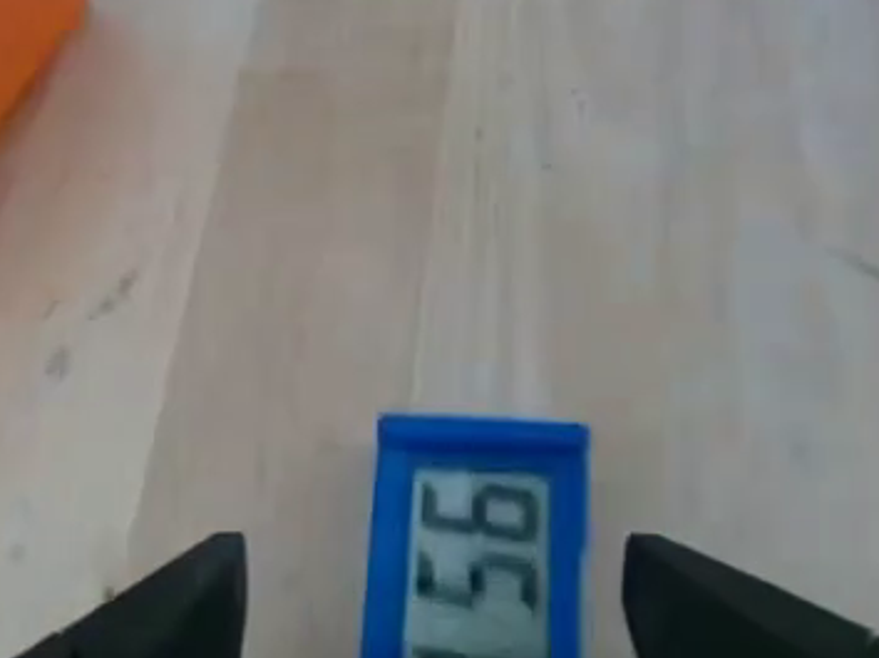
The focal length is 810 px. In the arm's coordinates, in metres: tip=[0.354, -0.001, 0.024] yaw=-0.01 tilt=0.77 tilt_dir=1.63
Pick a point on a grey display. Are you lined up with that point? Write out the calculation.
Grey display: at (482, 617)
Spot straight below the gripper: (433, 562)
Offset right in the image ≈ 0.006 m
Offset up in the image ≈ -0.008 m
Image right, in the arm's axes = (cos(yaw), sin(yaw)) = (cos(-0.01), sin(-0.01)) = (1.000, -0.010)
Image up, in the arm's axes = (-sin(yaw), cos(yaw)) = (0.010, 1.000)
Move = offset right × image right + offset up × image up = 0.006 × (1.000, -0.010) + (-0.008) × (0.010, 1.000) = (0.006, -0.008) m
Target = tip + move = (0.354, -0.001) + (0.006, -0.008) = (0.360, -0.009) m
Length of the move = √(0.006² + (-0.008)²) = 0.010 m
Lined up (within 0.02 m)? 0.010 < 0.02, so yes
